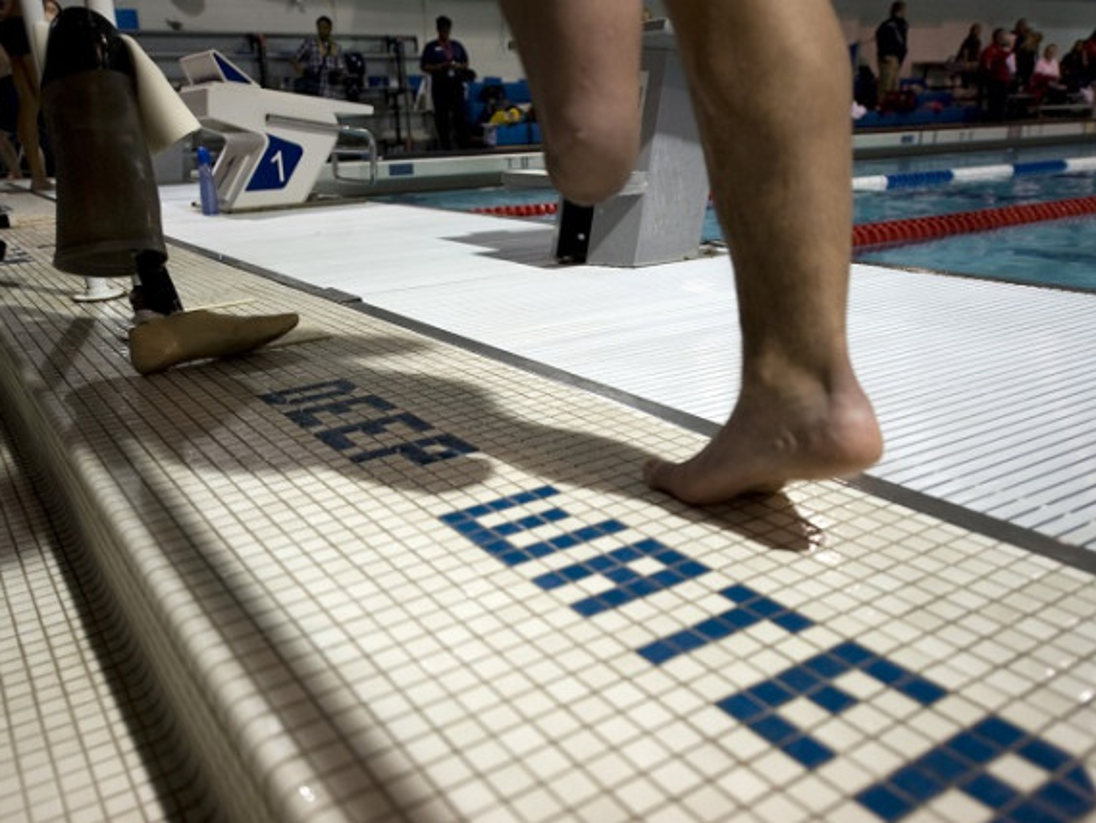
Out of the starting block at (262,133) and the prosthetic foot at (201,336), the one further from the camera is the starting block.
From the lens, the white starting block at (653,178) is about 257cm away.
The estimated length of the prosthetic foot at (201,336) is 25cm.
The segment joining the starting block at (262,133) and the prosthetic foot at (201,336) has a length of 323cm.
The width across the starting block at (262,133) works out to 57cm.
